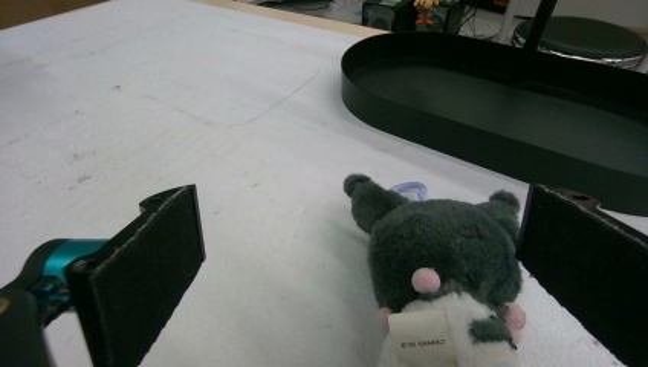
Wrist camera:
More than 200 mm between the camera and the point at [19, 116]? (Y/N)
Y
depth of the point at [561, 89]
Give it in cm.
31.0 cm
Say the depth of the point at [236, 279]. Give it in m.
0.178 m
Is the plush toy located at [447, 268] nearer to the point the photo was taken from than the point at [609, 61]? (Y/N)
Y
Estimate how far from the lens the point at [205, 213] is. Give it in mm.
212 mm
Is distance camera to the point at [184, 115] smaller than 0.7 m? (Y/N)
Y
